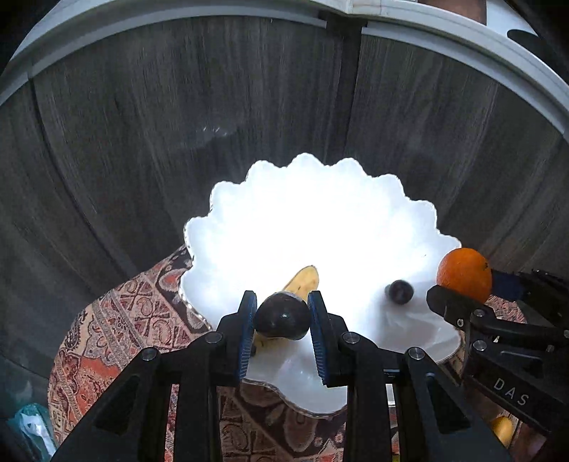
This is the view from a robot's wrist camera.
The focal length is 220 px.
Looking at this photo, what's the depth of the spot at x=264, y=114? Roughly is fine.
It's 0.28 metres away.

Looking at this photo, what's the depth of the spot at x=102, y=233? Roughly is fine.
It's 0.21 metres away.

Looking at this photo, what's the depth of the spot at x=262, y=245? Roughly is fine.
It's 0.23 metres away.

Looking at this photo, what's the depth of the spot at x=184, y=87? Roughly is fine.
It's 0.18 metres away.

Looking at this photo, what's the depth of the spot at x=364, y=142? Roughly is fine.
It's 0.35 metres away.

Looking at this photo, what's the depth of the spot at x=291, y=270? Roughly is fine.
It's 0.23 metres away.

